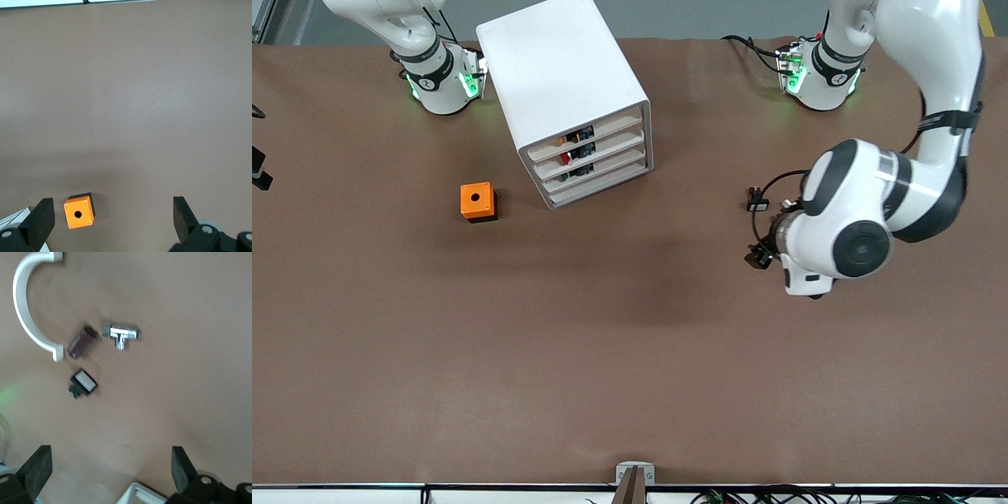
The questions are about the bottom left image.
How far left/right must the TCP travel to sit in line with the brown block at pixel (82, 341)? Answer: left: 0.063 meters
Along the gripper's pointing direction, how far is the fingertip plane from the metal tee fitting at pixel (121, 334)? Answer: 0.174 meters
Work out how far left or right the metal tee fitting at pixel (121, 334) is from the claw. Answer: right: 0.005 meters
What's the along-axis gap between the gripper tips and the brown block at pixel (82, 341)? Answer: 0.197 meters
